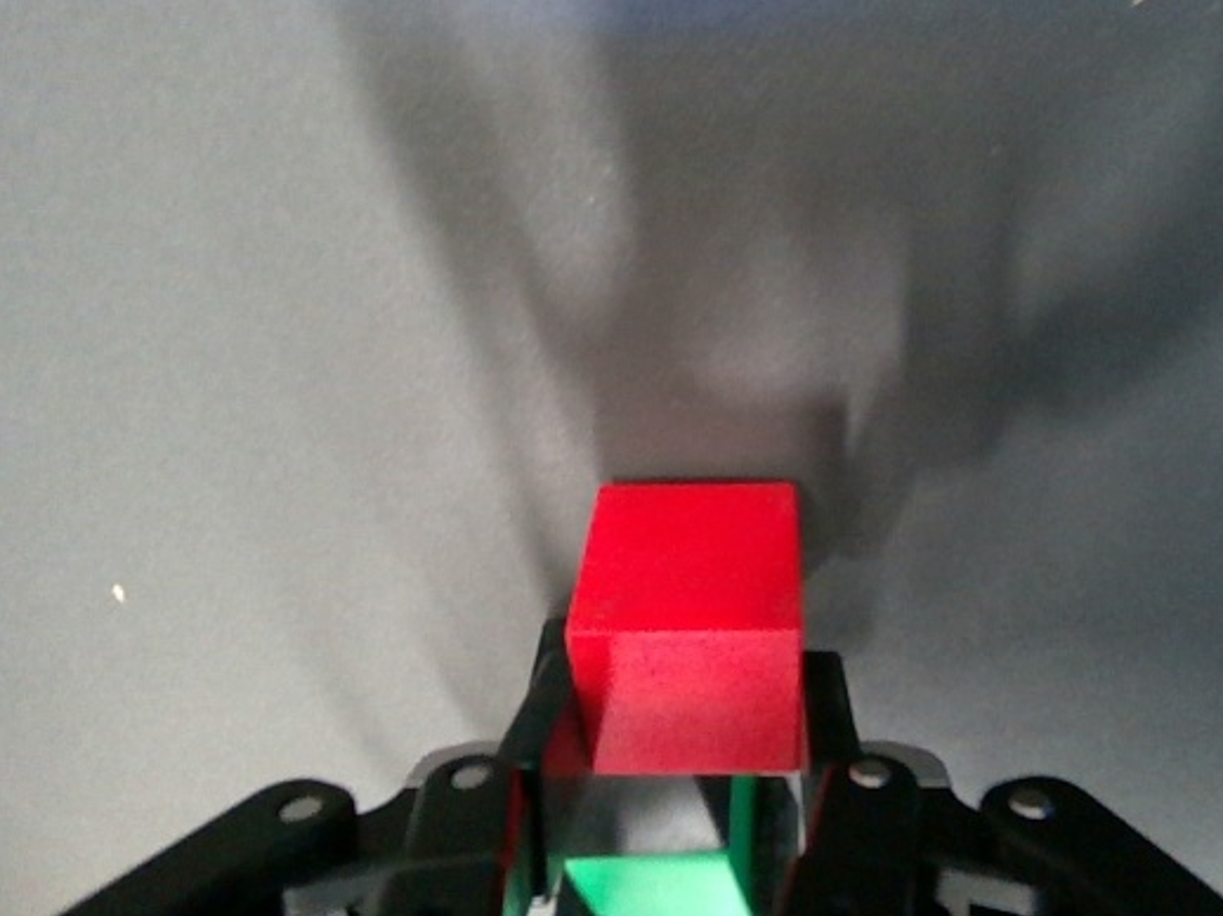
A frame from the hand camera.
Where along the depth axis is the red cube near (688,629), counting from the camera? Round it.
About 5in.
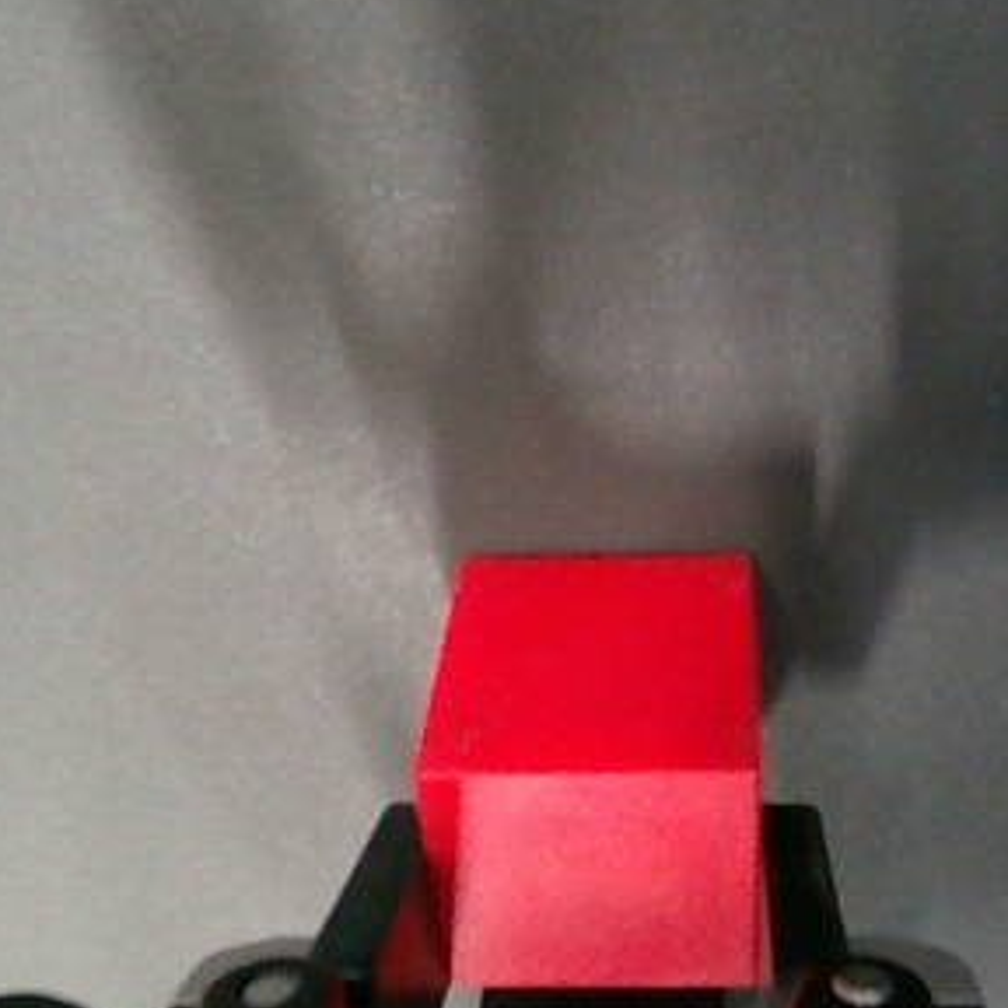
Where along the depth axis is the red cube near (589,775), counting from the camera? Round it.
About 5in.
